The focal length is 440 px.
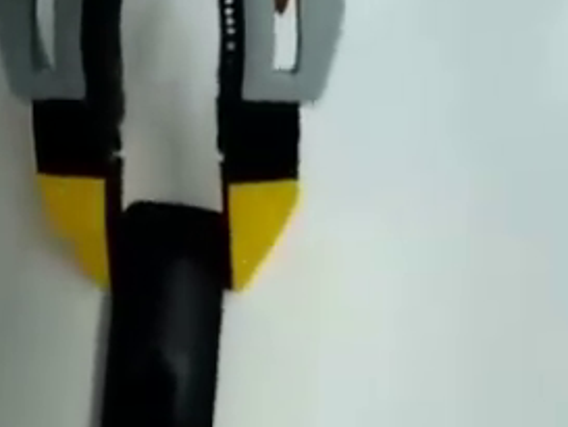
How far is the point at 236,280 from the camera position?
147 mm

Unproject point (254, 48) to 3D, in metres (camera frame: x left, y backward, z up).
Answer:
(0.006, -0.106, 0.041)

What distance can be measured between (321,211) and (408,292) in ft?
0.161

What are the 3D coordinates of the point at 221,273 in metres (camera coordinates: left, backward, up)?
(0.021, -0.151, -0.021)

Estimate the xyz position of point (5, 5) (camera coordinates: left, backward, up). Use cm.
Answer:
(6.9, -8.8, 5.6)

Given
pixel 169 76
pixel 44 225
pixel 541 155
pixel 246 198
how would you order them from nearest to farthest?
pixel 246 198 < pixel 44 225 < pixel 169 76 < pixel 541 155

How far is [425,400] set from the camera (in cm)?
16.2

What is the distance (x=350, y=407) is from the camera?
155 millimetres

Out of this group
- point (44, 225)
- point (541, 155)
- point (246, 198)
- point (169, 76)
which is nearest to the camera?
point (246, 198)

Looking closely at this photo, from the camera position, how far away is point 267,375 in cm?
15.2

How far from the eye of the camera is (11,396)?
0.416 feet

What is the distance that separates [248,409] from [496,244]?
0.438 feet

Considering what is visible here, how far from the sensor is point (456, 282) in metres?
0.181

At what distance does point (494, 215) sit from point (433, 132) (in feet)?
0.160

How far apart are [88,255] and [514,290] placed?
0.184 meters

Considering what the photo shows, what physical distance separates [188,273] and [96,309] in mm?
38

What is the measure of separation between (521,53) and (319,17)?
21.0 cm

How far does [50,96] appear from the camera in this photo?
102 mm

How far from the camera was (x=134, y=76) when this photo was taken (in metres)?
0.177

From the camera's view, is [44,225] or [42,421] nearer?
[42,421]

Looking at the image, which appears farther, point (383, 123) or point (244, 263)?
point (383, 123)

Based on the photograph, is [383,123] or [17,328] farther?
[383,123]

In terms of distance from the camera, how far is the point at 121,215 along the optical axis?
0.459ft
